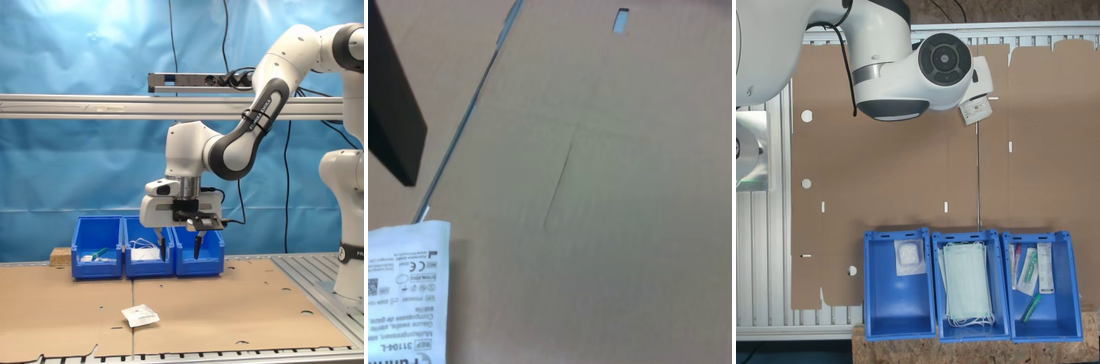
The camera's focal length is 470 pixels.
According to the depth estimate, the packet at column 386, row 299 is 22.7cm from the camera.
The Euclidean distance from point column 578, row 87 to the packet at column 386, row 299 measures 18.6cm.
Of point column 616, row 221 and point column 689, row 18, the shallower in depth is point column 616, row 221.
